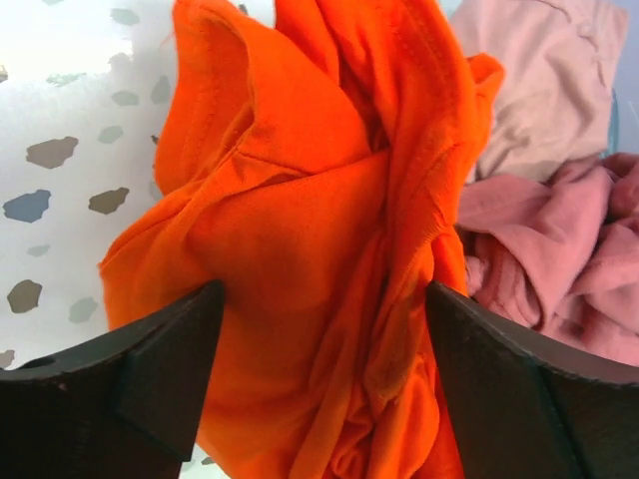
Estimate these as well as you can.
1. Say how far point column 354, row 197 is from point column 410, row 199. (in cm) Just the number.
1.7
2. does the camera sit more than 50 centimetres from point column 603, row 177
no
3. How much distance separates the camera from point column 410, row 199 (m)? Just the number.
0.120
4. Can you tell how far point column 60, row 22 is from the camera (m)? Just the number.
0.165
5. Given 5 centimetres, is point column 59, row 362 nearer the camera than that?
no
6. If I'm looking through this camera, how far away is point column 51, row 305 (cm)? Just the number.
18.6
